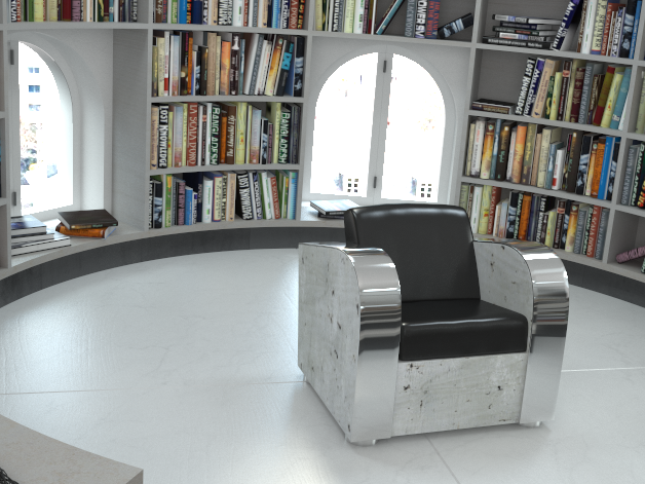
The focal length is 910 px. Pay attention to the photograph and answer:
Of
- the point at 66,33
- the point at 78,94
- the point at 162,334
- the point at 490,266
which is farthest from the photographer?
the point at 78,94

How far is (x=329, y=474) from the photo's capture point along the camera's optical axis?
9.89 feet

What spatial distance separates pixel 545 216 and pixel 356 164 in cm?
2619

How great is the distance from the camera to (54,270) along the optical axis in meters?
4.55

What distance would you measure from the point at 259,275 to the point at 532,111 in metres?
1.80

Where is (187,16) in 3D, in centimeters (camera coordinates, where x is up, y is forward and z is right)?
(121, 489, -73)

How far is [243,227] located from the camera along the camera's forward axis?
532 centimetres

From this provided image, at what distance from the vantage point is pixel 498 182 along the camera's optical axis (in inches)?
206

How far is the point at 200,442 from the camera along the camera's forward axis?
316cm

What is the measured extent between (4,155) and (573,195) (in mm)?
2976

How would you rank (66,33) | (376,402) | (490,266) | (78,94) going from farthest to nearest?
(78,94)
(66,33)
(490,266)
(376,402)

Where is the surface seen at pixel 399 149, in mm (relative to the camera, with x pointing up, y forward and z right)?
(3219, 31569, 2665)

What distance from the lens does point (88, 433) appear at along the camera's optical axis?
10.4 ft

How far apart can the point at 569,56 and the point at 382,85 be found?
1.24 metres

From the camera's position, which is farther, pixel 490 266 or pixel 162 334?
pixel 162 334

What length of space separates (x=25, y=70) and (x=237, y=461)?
23.2 metres

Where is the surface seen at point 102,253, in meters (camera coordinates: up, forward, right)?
(-0.06, 4.80, -1.15)

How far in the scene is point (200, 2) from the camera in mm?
4889

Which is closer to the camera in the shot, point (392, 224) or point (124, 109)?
point (392, 224)

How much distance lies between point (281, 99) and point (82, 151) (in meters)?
1.16

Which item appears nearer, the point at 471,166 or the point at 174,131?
the point at 174,131

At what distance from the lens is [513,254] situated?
338 cm

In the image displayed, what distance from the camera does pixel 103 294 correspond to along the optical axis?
4.49m
